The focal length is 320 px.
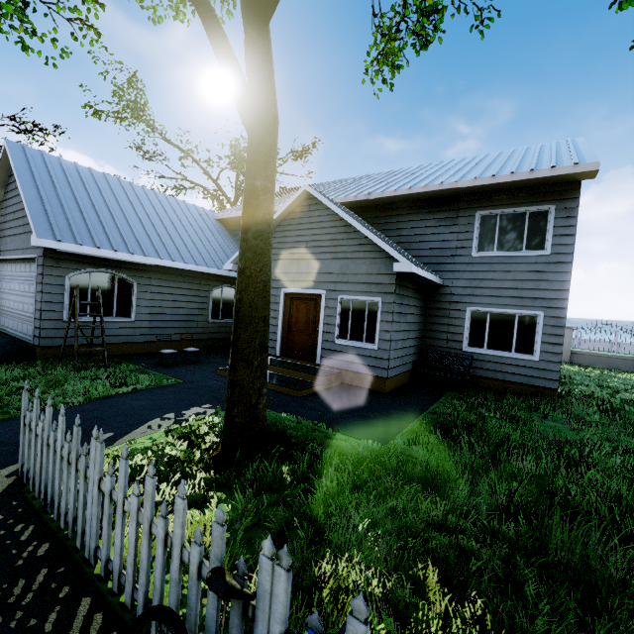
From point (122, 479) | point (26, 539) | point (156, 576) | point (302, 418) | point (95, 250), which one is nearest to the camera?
point (156, 576)

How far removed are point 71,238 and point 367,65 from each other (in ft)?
29.4

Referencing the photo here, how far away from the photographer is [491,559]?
2873mm

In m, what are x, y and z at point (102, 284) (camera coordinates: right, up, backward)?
(-6.77, 1.02, -10.00)

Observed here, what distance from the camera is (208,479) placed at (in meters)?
3.89

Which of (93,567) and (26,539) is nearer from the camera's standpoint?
(93,567)

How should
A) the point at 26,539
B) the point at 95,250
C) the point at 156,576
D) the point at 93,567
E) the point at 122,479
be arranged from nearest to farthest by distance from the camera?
the point at 156,576, the point at 122,479, the point at 93,567, the point at 26,539, the point at 95,250

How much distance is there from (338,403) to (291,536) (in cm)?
423

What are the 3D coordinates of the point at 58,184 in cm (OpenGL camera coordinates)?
(-827, 424, -1016)

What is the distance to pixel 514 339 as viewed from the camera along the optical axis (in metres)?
9.38

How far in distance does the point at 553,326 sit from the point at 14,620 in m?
11.1

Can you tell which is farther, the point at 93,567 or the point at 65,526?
the point at 65,526

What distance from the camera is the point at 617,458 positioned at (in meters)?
5.09

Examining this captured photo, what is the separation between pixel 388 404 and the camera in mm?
7520

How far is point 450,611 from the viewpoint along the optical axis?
222 cm

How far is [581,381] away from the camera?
1224 centimetres

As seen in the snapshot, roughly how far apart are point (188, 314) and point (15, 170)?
6.52 meters

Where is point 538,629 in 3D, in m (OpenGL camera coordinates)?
(1.57, -2.22, -2.25)

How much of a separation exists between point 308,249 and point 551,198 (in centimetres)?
703

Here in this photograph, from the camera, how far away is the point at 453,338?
10289 mm

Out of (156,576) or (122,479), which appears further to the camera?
(122,479)

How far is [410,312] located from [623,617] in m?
7.58

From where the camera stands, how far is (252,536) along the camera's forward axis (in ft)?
10.1
